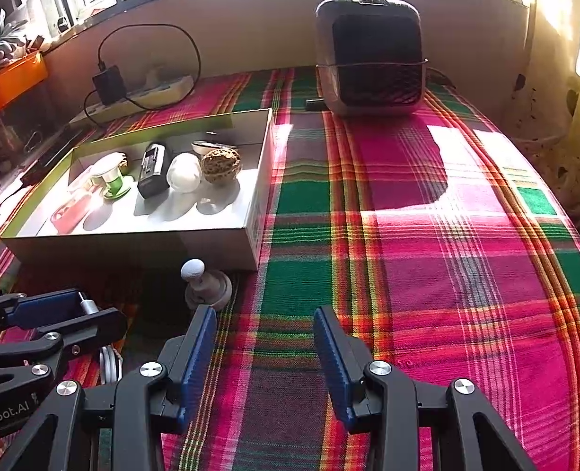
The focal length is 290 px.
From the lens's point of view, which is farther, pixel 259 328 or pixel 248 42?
pixel 248 42

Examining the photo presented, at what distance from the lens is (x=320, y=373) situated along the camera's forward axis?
0.404ft

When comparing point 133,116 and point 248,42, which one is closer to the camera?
point 133,116

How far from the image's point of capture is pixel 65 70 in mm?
436

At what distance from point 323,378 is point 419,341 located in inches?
2.02

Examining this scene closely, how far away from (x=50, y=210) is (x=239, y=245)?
24.5 cm

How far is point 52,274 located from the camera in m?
0.178

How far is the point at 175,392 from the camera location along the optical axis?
68mm

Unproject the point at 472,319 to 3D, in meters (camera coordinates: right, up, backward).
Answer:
(0.100, -0.044, -0.130)

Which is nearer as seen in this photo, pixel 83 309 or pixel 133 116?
pixel 83 309

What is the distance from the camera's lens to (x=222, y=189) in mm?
222

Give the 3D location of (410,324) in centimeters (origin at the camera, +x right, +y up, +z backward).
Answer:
(6.2, -4.5, -13.4)

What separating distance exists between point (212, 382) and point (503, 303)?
0.542 ft

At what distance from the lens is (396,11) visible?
20.8cm

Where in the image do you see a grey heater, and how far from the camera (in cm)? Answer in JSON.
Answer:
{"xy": [373, 61], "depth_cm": 24.1}

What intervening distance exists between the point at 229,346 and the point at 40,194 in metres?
0.261

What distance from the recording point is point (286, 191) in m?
0.214

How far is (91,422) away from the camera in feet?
0.179
